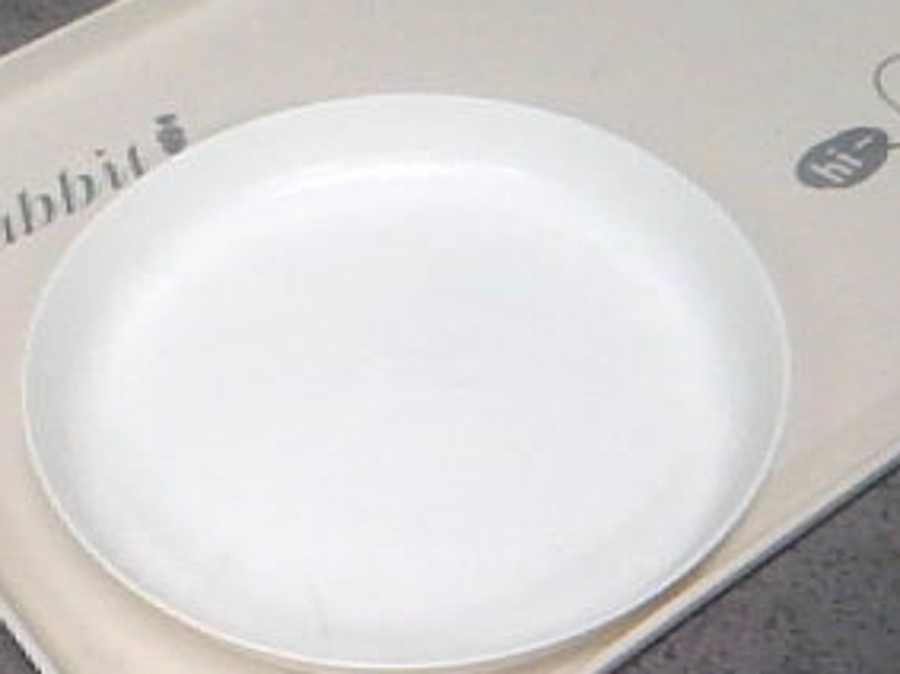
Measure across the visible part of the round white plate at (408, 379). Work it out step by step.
Actual span ≈ 18.2 cm
Edges: (23, 384), (783, 384)
Apparent span = 783 − 23 = 760 px
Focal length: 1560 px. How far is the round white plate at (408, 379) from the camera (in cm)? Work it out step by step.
Depth = focal length × actual span / apparent span = 1560 × 18.2 / 760 = 37.4 cm
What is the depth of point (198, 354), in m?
0.40
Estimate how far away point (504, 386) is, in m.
0.39
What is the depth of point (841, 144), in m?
0.43
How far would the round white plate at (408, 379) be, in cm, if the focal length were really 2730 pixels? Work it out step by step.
Depth = focal length × actual span / apparent span = 2730 × 18.2 / 760 = 65.4 cm
